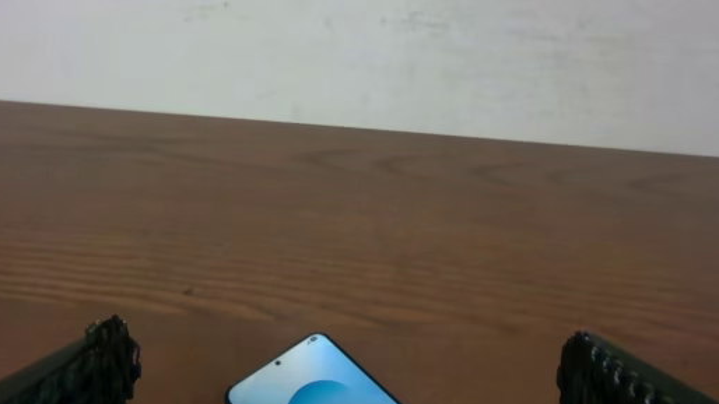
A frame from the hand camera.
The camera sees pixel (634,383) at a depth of 7.5 cm.
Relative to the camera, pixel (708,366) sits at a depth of 32.1 cm.
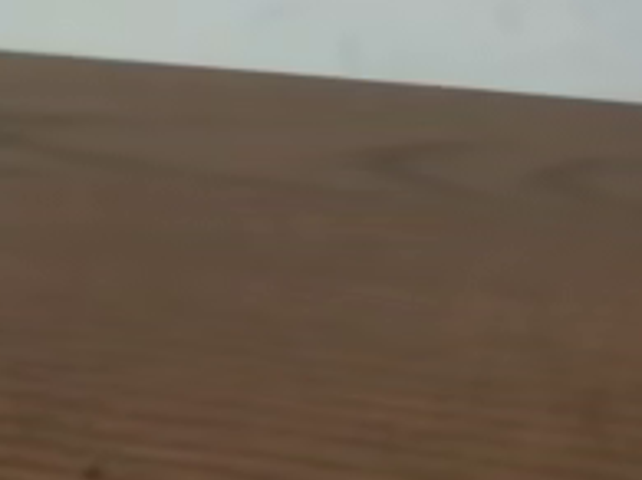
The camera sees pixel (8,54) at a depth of 63.5 cm.
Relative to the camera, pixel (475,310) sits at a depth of 42.4 cm.
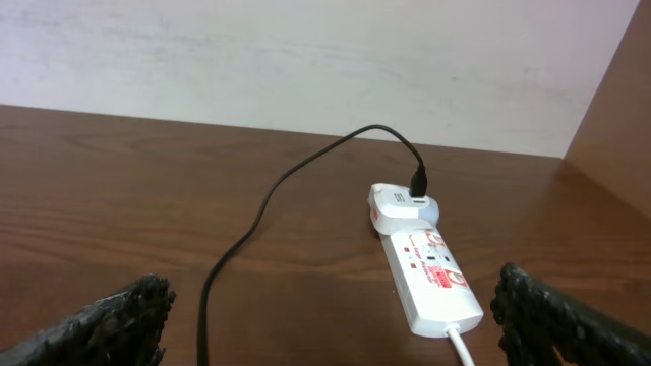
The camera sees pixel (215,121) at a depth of 60.1 cm.
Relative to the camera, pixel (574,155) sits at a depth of 64.4 cm.
